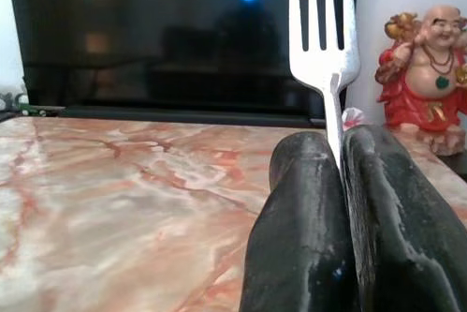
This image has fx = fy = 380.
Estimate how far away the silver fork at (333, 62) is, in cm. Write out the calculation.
Physical span: about 2.2 cm
Opposite edges: (290, 62), (358, 62)
Span in pixels = 358 - 290 = 68 px
Depth = focal length * physical span / span in pixels = 380 * 2.2 / 68 = 12.3 cm
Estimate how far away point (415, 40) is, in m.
1.144
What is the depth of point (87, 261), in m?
0.362
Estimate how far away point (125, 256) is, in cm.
37.3
